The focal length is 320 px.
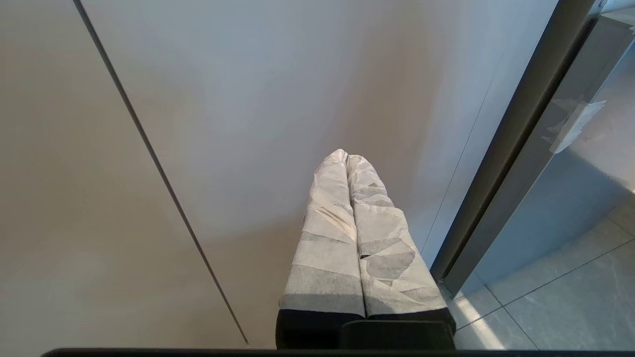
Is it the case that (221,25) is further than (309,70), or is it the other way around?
(309,70)

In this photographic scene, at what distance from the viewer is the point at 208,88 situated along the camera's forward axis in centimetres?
29.6

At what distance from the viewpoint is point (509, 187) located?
624mm

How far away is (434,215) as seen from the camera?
2.270 feet

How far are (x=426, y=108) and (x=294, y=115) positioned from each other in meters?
0.197

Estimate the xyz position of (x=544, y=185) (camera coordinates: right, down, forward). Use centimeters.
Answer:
(42.1, 1.1, 59.7)

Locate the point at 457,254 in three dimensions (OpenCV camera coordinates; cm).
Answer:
(37.3, 19.9, 85.8)

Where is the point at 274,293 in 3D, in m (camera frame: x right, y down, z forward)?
(-0.081, 0.217, 0.620)

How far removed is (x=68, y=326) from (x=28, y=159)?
0.281m

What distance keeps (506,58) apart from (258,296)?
0.554 metres

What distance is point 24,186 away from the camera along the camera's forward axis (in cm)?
28.3

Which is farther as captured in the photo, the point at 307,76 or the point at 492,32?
the point at 492,32

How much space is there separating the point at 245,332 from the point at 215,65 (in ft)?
1.930

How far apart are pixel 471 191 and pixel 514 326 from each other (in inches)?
18.39

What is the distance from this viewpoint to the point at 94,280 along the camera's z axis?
0.395 m

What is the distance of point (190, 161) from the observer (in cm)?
34.0

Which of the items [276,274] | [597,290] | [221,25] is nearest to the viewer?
[221,25]

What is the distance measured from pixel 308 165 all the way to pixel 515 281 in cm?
89.8

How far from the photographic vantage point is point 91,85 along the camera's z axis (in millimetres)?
253

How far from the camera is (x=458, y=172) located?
1.993 feet

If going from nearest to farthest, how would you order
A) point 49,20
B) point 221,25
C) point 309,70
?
point 49,20 < point 221,25 < point 309,70

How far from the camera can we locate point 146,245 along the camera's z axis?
39.2 cm
